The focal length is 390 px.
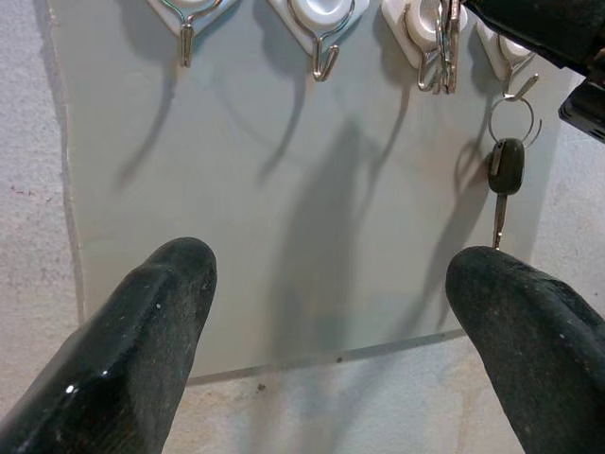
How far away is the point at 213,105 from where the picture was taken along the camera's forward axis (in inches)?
7.33

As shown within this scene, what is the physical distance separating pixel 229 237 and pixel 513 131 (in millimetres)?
196

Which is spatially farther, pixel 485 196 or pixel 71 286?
pixel 485 196

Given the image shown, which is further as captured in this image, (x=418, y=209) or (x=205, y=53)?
(x=418, y=209)

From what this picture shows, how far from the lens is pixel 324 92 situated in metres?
0.20

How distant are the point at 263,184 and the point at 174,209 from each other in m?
0.05

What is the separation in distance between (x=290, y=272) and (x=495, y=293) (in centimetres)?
15.4

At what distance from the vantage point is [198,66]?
179 millimetres

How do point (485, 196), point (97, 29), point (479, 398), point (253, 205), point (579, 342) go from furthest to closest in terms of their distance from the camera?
point (479, 398) → point (485, 196) → point (253, 205) → point (97, 29) → point (579, 342)

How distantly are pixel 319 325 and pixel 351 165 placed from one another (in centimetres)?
10.2

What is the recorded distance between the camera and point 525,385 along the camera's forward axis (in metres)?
0.07

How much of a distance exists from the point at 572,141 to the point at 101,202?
1.019 ft

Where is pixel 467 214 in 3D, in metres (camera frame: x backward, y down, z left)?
(-0.260, -0.006, -0.109)

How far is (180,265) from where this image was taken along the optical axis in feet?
0.27

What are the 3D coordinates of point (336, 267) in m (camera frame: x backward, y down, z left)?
(-0.236, 0.027, -0.019)

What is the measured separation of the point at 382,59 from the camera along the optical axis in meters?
0.21

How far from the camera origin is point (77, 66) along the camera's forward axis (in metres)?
0.17

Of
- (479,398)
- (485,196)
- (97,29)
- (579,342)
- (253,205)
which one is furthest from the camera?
(479,398)

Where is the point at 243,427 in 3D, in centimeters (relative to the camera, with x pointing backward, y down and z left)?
(-24.8, 13.2, 4.0)

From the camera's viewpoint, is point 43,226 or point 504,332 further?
point 43,226

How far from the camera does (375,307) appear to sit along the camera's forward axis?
256 millimetres

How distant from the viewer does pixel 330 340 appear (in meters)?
0.25

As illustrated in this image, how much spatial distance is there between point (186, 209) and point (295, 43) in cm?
9.9
